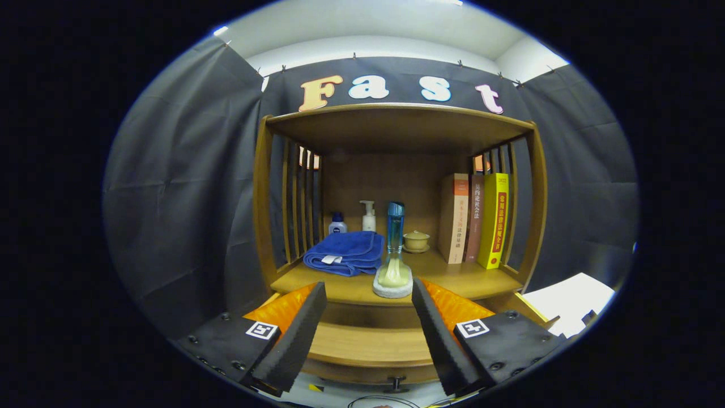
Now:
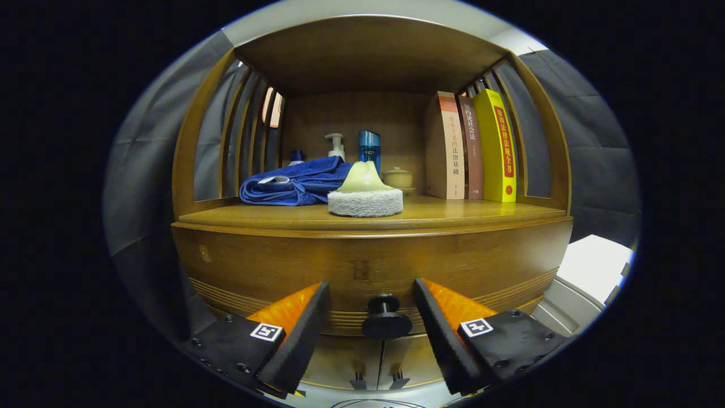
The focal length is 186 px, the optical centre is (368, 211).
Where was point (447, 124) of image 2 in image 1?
[457, 208]
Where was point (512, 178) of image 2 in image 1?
[498, 252]
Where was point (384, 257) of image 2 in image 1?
[399, 317]
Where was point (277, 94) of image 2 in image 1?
[315, 156]
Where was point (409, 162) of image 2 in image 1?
[427, 223]
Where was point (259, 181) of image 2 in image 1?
[322, 259]
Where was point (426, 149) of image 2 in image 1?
[441, 214]
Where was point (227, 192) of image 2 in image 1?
[292, 255]
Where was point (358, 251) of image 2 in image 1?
[388, 315]
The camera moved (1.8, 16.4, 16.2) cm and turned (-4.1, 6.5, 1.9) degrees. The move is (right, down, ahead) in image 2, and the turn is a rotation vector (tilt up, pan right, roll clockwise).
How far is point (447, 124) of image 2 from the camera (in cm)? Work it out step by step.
In image 1: (457, 208)
Lens distortion: too large to triangulate
Estimated depth ≈ 33.5 cm
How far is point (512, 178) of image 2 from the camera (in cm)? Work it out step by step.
In image 1: (498, 252)
Lens distortion: too large to triangulate
Estimated depth ≈ 28.5 cm
